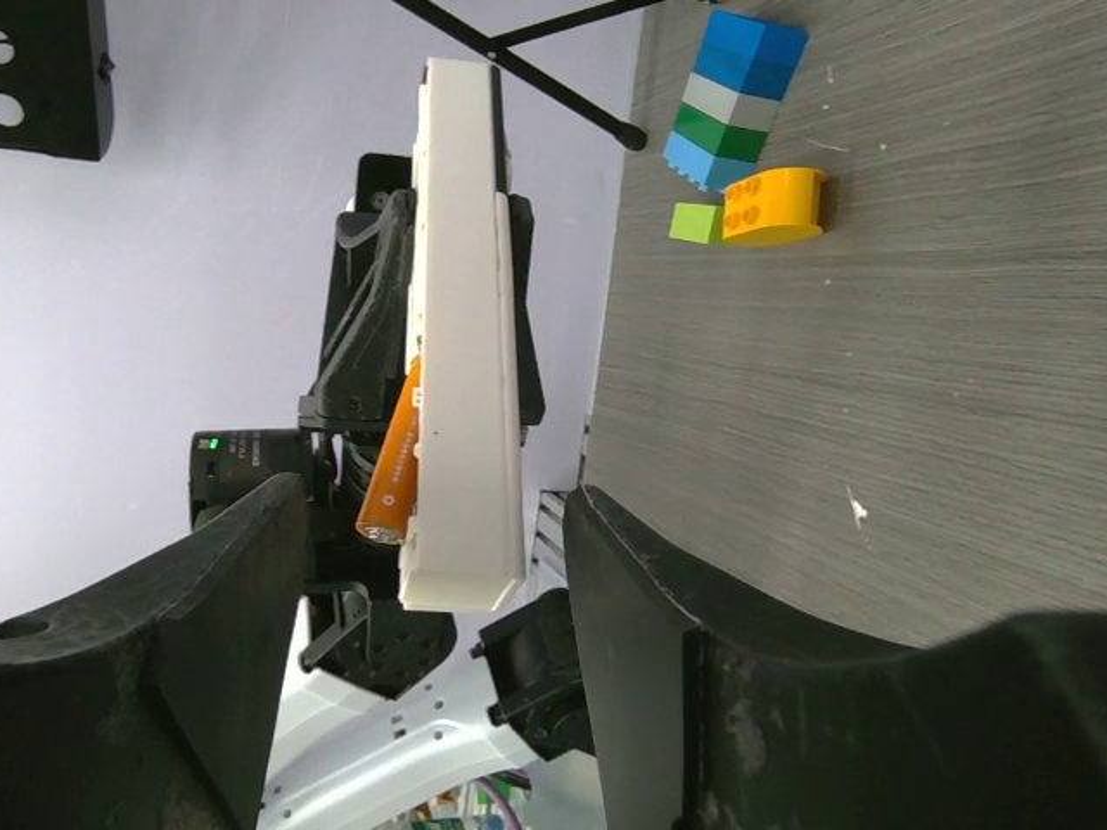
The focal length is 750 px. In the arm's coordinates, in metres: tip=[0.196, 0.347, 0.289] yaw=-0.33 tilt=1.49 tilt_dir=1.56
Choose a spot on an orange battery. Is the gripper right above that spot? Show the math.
Orange battery: pixel (391, 497)
Going straight down, the gripper lands at: (433, 502)
Gap right in the picture ≈ -0.005 m
Gap up in the picture ≈ 0.002 m
Picture right, in the arm's axes = (cos(yaw), sin(yaw)) = (cos(-0.33), sin(-0.33)) = (0.946, -0.324)
Picture up, in the arm's axes = (-sin(yaw), cos(yaw)) = (0.324, 0.946)
Move = gap right * picture right + gap up * picture up = -0.005 * (0.946, -0.324) + 0.002 * (0.324, 0.946) = (-0.004, 0.004) m
Target = tip + move = (0.196, 0.347) + (-0.004, 0.004) = (0.192, 0.351) m
Length of the move = sqrt((-0.004)^2 + 0.004^2) = 0.006 m
Lined up (within 0.02 m)? 0.006 < 0.02, so yes
